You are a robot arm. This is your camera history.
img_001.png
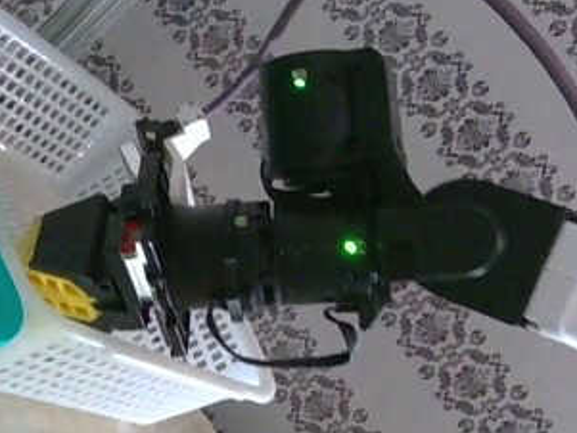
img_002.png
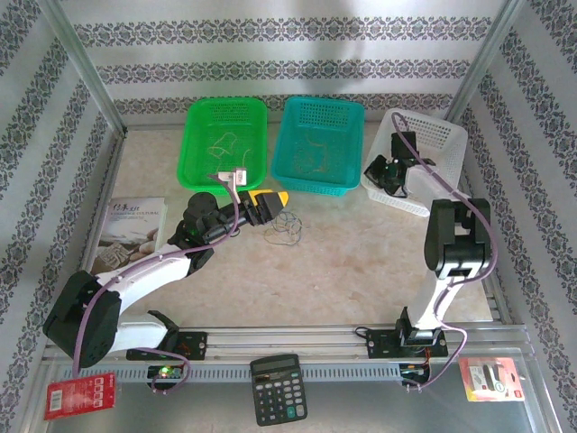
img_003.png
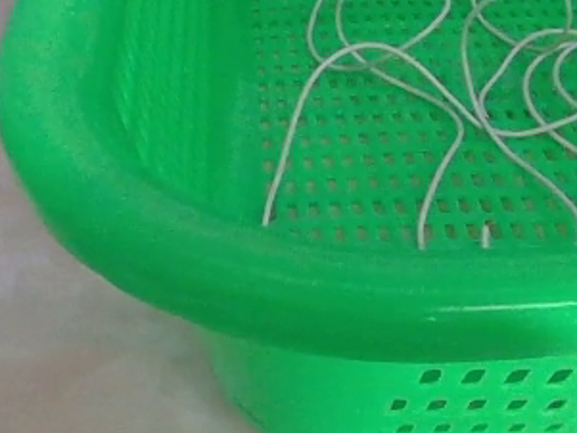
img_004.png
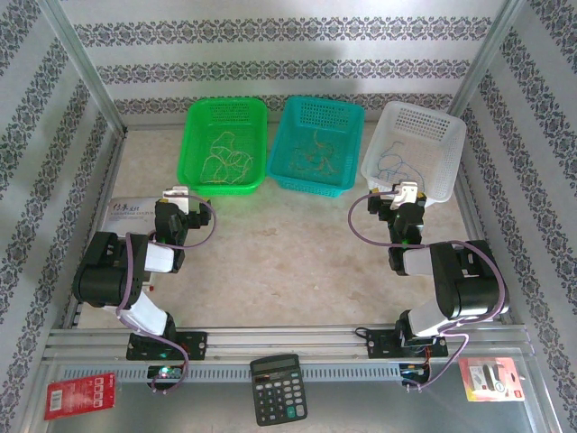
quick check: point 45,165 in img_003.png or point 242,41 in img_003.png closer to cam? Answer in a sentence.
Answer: When point 45,165 in img_003.png and point 242,41 in img_003.png are compared by distance to the camera, the closer is point 45,165 in img_003.png.
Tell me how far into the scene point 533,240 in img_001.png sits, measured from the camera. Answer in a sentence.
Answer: The z-distance from the camera to point 533,240 in img_001.png is 34.6 centimetres.
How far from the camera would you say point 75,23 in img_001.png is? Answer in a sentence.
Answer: Point 75,23 in img_001.png has a depth from the camera of 79.9 centimetres.
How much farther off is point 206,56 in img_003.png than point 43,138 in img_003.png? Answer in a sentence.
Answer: The depth of point 206,56 in img_003.png exceeds that of point 43,138 in img_003.png by 15.7 centimetres.
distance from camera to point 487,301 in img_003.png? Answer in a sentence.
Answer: Looking through the camera, point 487,301 in img_003.png is about 8.9 centimetres away.
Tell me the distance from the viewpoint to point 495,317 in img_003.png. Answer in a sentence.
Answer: As far as I can tell, point 495,317 in img_003.png is 8.8 centimetres from the camera.
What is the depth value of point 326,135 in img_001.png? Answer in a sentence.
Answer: The camera is separated from point 326,135 in img_001.png by 37.4 centimetres.
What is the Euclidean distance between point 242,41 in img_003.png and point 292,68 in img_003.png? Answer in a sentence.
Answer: In the real scene, point 242,41 in img_003.png and point 292,68 in img_003.png are separated by 2.4 centimetres, point to point.
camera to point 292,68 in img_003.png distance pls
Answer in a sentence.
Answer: Point 292,68 in img_003.png appears at a camera distance of 29.6 centimetres.
